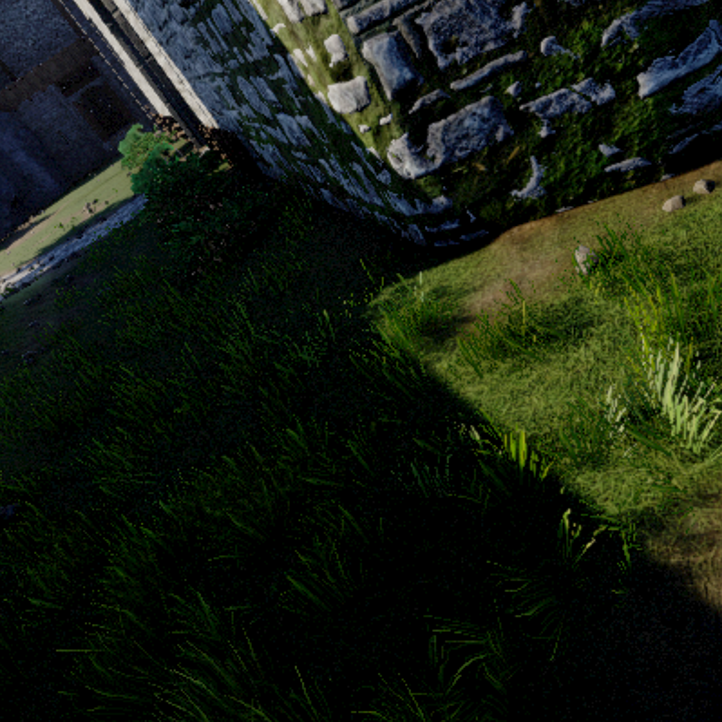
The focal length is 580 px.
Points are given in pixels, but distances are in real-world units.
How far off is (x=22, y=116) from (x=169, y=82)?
26.6 meters

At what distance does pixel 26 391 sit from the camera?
33.2ft

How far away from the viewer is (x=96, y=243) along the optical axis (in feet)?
63.1

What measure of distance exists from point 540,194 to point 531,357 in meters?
2.19

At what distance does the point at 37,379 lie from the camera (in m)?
10.7

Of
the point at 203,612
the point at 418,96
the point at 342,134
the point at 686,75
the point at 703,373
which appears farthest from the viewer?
the point at 342,134

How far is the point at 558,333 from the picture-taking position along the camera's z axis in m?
4.43

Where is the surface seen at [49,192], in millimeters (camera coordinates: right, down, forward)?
(-18689, -10135, 38732)

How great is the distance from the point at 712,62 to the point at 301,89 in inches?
173

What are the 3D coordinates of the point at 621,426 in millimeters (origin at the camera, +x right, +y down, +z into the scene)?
(1587, 396, 3321)

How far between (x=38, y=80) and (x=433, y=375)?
42.3m

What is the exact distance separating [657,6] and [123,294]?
10.5m

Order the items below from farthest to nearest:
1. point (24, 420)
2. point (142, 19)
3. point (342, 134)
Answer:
point (142, 19) > point (24, 420) > point (342, 134)

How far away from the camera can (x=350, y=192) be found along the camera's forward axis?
8.38 metres

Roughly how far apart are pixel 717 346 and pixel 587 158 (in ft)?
8.56

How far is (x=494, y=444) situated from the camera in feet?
13.2

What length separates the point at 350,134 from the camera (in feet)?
21.8

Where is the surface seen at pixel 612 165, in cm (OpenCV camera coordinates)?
(242, -185, 540)

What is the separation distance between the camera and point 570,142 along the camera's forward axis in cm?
539

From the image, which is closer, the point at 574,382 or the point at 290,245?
the point at 574,382

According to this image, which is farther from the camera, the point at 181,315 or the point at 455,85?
the point at 181,315

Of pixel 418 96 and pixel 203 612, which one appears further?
pixel 418 96

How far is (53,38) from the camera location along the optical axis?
43.9m
